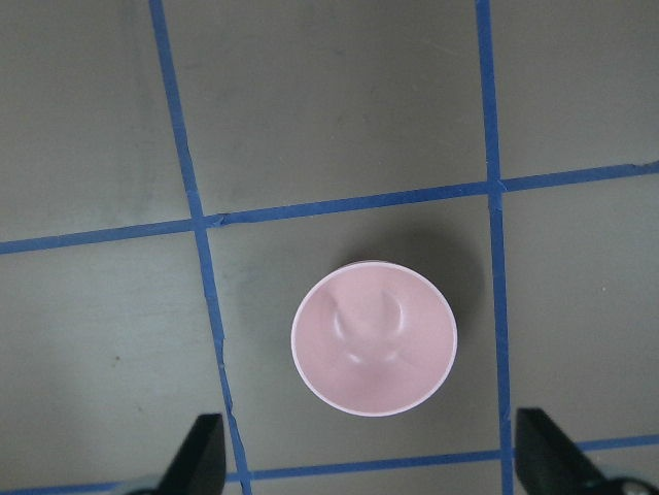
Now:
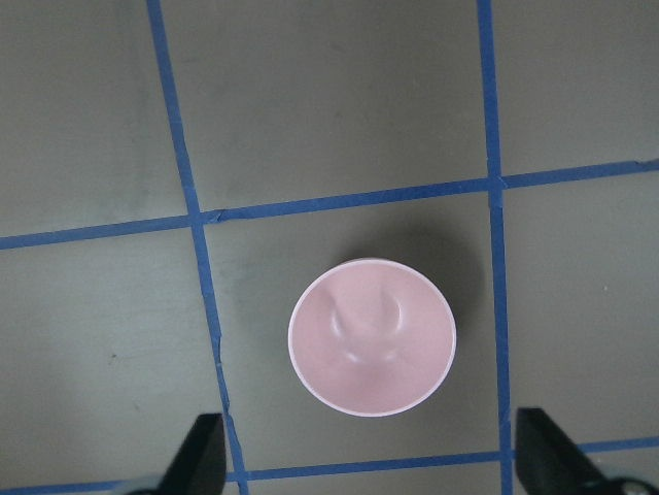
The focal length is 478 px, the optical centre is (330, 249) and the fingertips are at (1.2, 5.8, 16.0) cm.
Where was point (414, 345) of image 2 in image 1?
[415, 346]
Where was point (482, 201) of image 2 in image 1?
[482, 204]
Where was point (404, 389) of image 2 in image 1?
[405, 389]
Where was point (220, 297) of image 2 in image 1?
[223, 300]
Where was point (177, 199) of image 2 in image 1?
[180, 203]
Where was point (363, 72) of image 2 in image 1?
[365, 79]
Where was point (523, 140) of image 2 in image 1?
[521, 144]
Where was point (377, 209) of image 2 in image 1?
[378, 213]
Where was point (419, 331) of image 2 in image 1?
[420, 332]
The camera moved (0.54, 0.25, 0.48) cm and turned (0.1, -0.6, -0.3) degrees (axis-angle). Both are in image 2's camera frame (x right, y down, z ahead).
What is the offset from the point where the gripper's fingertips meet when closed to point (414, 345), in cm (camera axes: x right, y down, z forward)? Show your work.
Match in image 1: (415, 346)
Lens distortion: small
Corrected for the turn = (415, 346) rotated by (-0.1, 0.6, 0.3) degrees = (420, 348)
Parallax in x = 420 - 414 = 6 px, too small to triangulate
Estimated depth ≈ 36.0 cm
Right of the camera = (x - centre x) · depth / focal length = (414 - 330) · 36.0 / 478 = 6.3 cm
Down from the camera = (y - centre y) · depth / focal length = (345 - 249) · 36.0 / 478 = 7.2 cm
From the fingertips = (right, down, depth) - fingertips = (6.3, 7.2, 36.0) - (1.2, 5.8, 16.0) = (5.1, 1.4, 20.0) cm
Between the fingers? no
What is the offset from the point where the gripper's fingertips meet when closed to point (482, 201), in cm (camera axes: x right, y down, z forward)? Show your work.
Match in image 1: (482, 204)
Lens distortion: small
Corrected for the turn = (482, 204) rotated by (-0.1, 0.6, 0.3) degrees = (488, 206)
Parallax in x = 488 - 482 = 6 px, too small to triangulate
Estimated depth ≈ 34.5 cm
Right of the camera = (x - centre x) · depth / focal length = (482 - 330) · 34.5 / 478 = 11.0 cm
Down from the camera = (y - centre y) · depth / focal length = (201 - 249) · 34.5 / 478 = -3.5 cm
From the fingertips = (right, down, depth) - fingertips = (11.0, -3.5, 34.5) - (1.2, 5.8, 16.0) = (9.8, -9.3, 18.5) cm
Between the fingers? no
